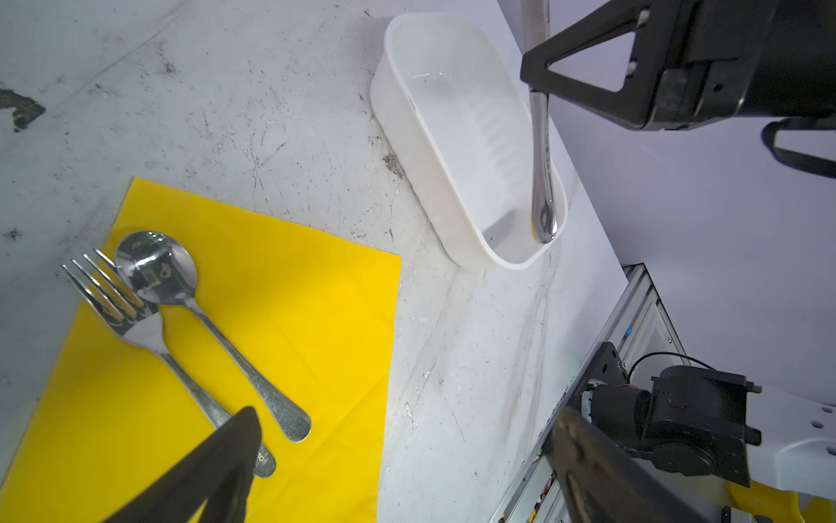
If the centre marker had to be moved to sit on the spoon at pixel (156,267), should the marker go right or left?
left
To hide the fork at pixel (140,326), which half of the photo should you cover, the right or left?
left
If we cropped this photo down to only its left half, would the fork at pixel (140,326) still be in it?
yes
